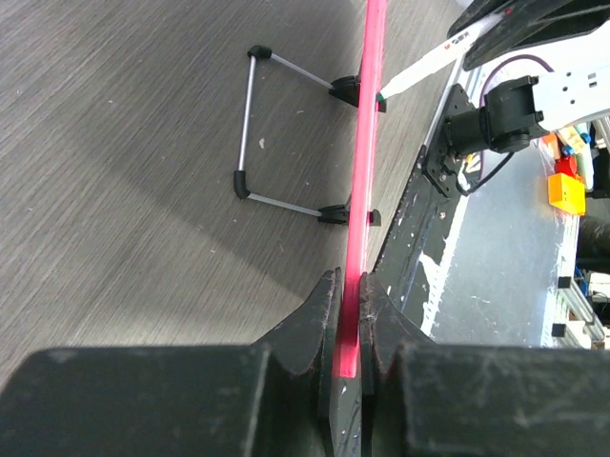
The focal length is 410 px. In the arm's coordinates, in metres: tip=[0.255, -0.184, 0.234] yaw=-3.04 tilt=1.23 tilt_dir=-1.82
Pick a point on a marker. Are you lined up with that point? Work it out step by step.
Marker: pixel (454, 48)
Where the gripper would land if lowered vertically: (146, 301)
Error right in the image ≈ 0.064 m
Error up in the image ≈ 0.121 m
Image right, in the arm's axes = (cos(yaw), sin(yaw)) = (cos(-3.04), sin(-3.04)) = (-0.995, -0.101)
Image up, in the arm's axes = (-sin(yaw), cos(yaw)) = (0.101, -0.995)
Move = error right × image right + error up × image up = 0.064 × (-0.995, -0.101) + 0.121 × (0.101, -0.995) = (-0.051, -0.127) m
Goal = tip + move = (0.255, -0.184) + (-0.051, -0.127) = (0.204, -0.311) m
Length of the move = √((-0.051)² + (-0.127)²) = 0.137 m
Lined up (within 0.02 m)? 0.137 ≥ 0.02, so no
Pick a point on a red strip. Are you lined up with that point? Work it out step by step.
Red strip: pixel (373, 21)
Where the gripper would land if lowered vertically: (146, 301)
Error right in the image ≈ 0.002 m
Error up in the image ≈ 0.102 m
Image right, in the arm's axes = (cos(yaw), sin(yaw)) = (cos(-3.04), sin(-3.04)) = (-0.995, -0.101)
Image up, in the arm's axes = (-sin(yaw), cos(yaw)) = (0.101, -0.995)
Move = error right × image right + error up × image up = 0.002 × (-0.995, -0.101) + 0.102 × (0.101, -0.995) = (0.008, -0.102) m
Goal = tip + move = (0.255, -0.184) + (0.008, -0.102) = (0.263, -0.286) m
Length of the move = √(0.008² + (-0.102)²) = 0.102 m
Lined up (within 0.02 m)? 0.102 ≥ 0.02, so no
